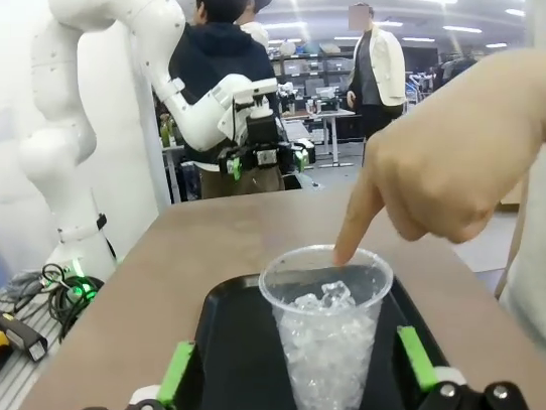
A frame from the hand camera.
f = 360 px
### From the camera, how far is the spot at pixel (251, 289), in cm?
Somewhere near 51.1 cm.

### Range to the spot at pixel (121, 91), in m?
1.561 m or so.

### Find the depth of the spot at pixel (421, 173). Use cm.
I'd estimate 16.8 cm.

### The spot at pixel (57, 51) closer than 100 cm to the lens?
Yes

